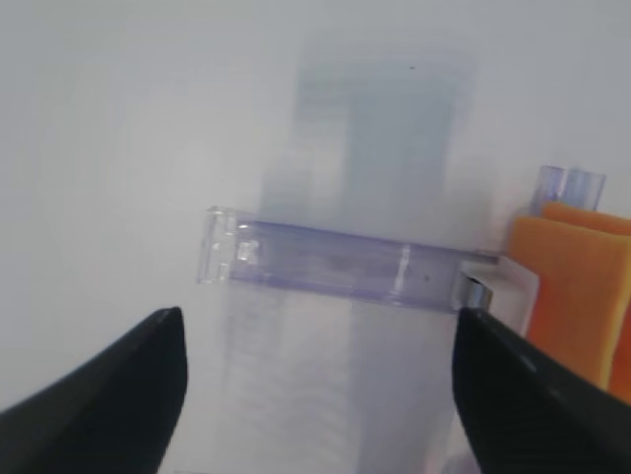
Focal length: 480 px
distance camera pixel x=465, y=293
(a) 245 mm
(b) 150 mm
a
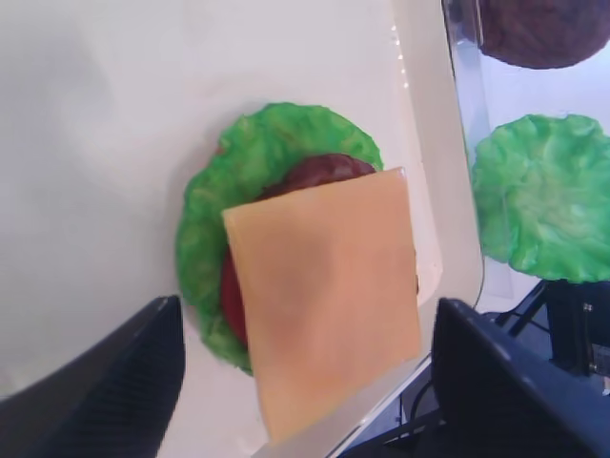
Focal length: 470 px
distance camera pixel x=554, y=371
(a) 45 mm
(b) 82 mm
b
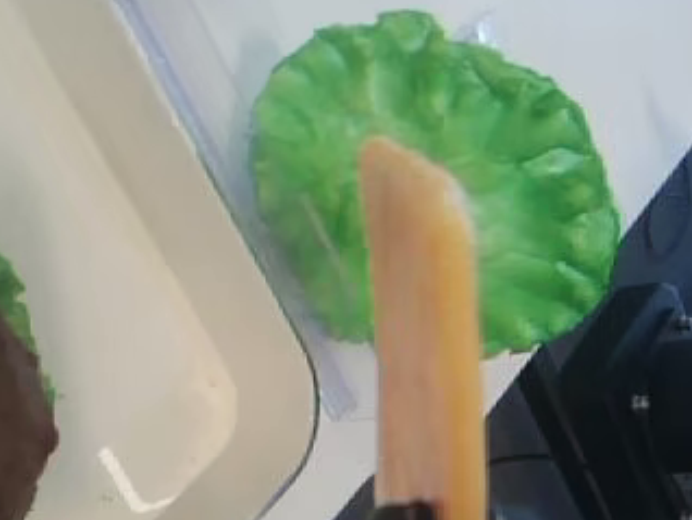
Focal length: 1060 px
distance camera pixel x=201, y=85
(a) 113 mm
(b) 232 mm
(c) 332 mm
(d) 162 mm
c
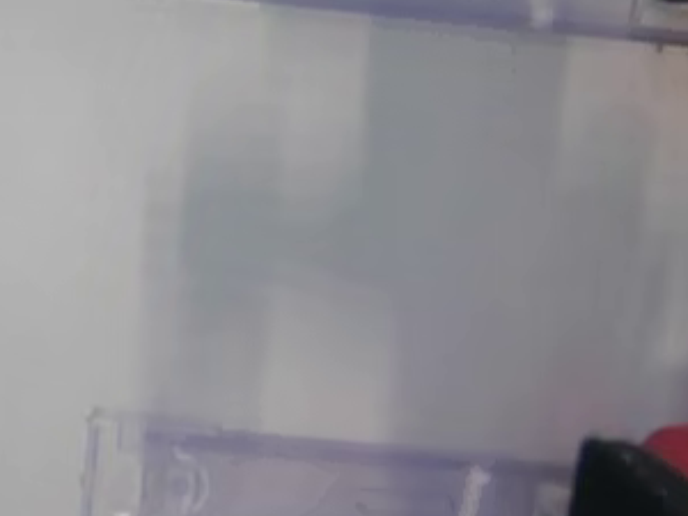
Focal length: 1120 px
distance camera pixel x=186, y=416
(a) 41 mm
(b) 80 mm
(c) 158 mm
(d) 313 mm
d
